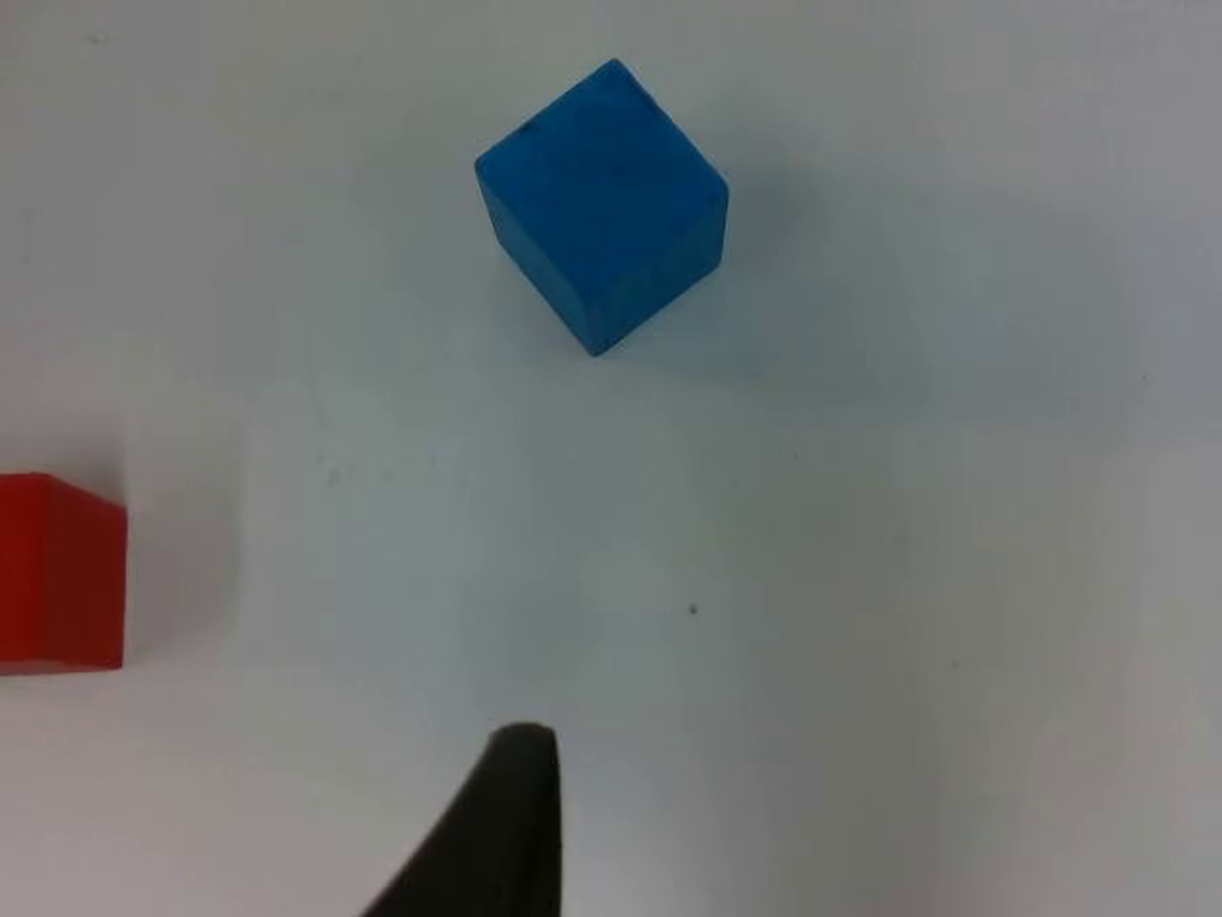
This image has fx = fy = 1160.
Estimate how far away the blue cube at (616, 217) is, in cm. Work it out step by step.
True size: about 6.6 cm
Edge pixels: (538, 113), (676, 297)
Apparent size = sqrt((676 - 538)^2 + (297 - 113)^2) = 230 px
Depth = focal length * true size / apparent size = 1160 * 6.6 / 230 = 33.3 cm
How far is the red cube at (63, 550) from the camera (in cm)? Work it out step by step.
True size: about 5.0 cm
Edge pixels: (63, 480), (63, 671)
Apparent size = 671 - 480 = 191 px
Depth = focal length * true size / apparent size = 1160 * 5.0 / 191 = 30.4 cm
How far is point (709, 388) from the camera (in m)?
0.348
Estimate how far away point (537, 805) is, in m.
0.096
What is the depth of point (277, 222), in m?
0.366
